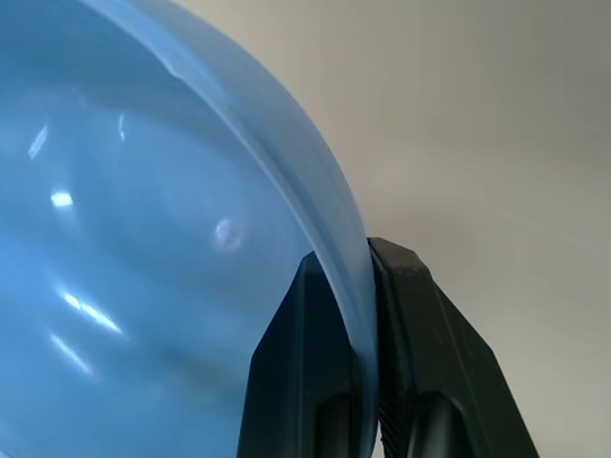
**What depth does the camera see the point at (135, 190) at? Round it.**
13 cm.

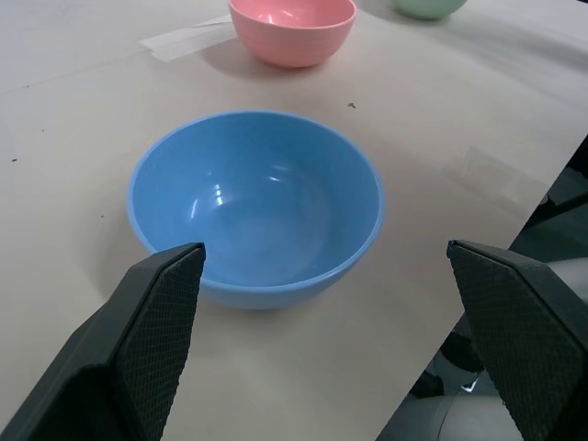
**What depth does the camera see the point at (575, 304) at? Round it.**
7 cm.

